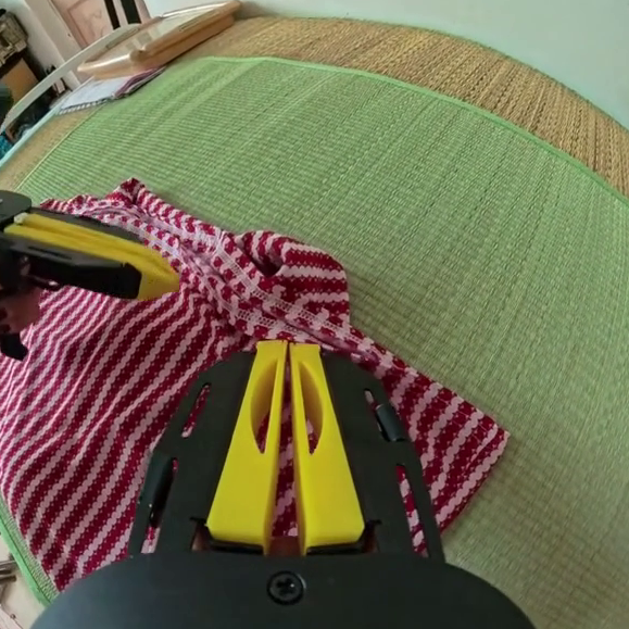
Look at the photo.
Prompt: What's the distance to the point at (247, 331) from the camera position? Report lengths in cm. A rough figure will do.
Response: 26cm.

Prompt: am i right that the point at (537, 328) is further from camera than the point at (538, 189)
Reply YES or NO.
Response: NO.

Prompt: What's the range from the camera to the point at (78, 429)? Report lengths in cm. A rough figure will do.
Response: 23cm.

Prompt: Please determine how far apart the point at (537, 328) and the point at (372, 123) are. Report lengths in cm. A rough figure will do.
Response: 33cm.

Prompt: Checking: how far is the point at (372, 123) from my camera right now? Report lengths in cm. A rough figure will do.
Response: 38cm.

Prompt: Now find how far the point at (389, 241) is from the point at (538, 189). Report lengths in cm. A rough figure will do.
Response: 22cm.

